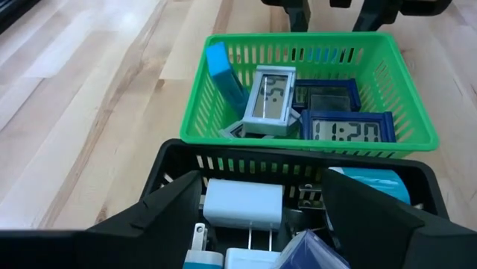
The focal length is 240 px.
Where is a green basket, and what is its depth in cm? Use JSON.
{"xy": [329, 55], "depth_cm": 21.2}
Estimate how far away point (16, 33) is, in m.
0.35
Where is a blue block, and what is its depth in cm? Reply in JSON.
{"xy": [234, 93], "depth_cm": 19.2}
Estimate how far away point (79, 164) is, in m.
0.21
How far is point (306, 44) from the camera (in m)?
0.21
